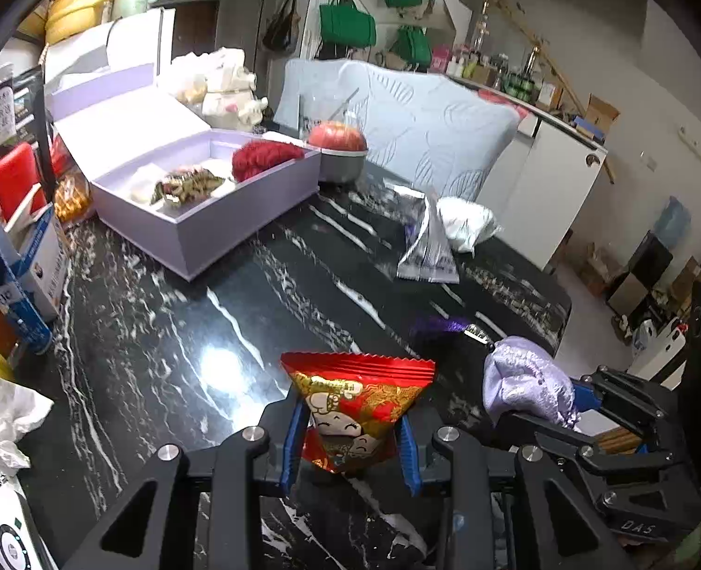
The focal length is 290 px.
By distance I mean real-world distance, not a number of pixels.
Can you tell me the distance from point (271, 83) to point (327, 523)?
285.6 centimetres

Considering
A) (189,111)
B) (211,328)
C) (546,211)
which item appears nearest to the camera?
(211,328)

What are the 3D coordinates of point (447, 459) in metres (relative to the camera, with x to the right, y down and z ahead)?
(0.028, 0.050, 0.068)

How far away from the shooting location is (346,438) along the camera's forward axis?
0.292ft

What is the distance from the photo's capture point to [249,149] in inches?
12.38

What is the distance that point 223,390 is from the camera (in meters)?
0.162

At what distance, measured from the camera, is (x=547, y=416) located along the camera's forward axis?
100mm

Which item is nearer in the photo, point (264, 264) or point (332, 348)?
point (332, 348)

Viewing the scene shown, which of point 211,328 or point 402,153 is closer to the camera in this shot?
point 211,328

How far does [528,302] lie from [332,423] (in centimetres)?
28.7

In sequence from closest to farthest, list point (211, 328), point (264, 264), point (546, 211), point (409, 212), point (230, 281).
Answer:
1. point (211, 328)
2. point (230, 281)
3. point (264, 264)
4. point (409, 212)
5. point (546, 211)

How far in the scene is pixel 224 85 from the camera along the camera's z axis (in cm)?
36.4

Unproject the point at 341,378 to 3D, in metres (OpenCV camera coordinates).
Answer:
(-0.003, 0.030, 0.088)

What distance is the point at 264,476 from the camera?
62 millimetres

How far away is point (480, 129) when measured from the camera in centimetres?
46.8

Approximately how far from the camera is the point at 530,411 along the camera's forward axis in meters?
0.105

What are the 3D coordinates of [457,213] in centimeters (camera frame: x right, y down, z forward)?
(12.1, -8.2, 30.3)

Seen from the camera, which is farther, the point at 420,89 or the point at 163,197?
the point at 420,89

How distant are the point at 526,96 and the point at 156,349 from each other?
6.041 ft

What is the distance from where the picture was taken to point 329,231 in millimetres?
306

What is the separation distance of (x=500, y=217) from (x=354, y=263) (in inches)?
62.06

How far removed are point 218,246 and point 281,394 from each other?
150 millimetres

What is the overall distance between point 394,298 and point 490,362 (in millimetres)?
129
